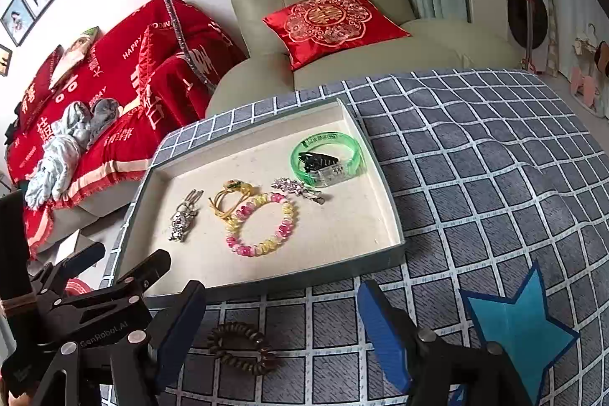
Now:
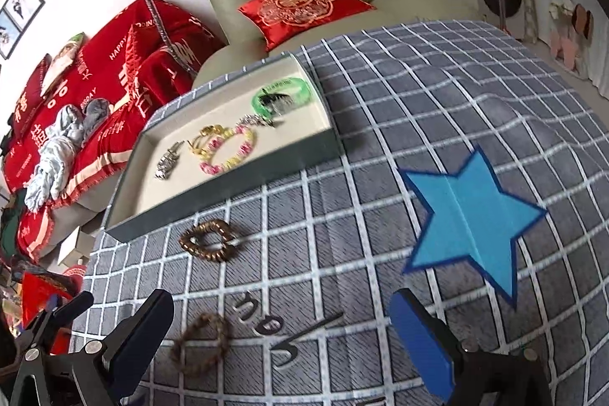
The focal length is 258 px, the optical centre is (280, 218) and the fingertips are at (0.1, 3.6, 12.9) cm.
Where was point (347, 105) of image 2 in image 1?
[407, 186]
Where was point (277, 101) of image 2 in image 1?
[323, 168]
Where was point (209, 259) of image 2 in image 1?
[243, 369]
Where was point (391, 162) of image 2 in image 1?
[454, 280]
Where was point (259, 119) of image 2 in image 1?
[301, 189]
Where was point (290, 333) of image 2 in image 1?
out of view
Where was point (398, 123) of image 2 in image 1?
[463, 224]
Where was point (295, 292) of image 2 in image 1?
out of view
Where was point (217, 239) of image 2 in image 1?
[251, 347]
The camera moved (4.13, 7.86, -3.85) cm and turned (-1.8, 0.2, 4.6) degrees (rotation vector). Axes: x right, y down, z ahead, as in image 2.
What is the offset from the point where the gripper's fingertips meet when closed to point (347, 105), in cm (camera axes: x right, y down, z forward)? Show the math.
Match in image 1: (407, 186)
Lens distortion: too large to triangulate
Depth ≈ 26.0 cm
Right of the camera ≈ 7.5 cm
Down from the camera ≈ -12.6 cm
From the fingertips = (right, down, depth) - fingertips = (7.5, -12.6, 26.0) - (0.1, 3.6, 12.9) = (7.4, -16.2, 13.1) cm
Between the fingers? no
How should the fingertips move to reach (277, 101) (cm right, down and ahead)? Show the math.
Match in image 1: (323, 168)
Lens distortion: too large to triangulate
Depth ≈ 28.1 cm
Right of the camera ≈ -0.4 cm
Down from the camera ≈ -13.7 cm
From the fingertips = (right, down, depth) - fingertips = (-0.4, -13.7, 28.1) - (0.1, 3.6, 12.9) = (-0.5, -17.3, 15.2) cm
Between the fingers? no
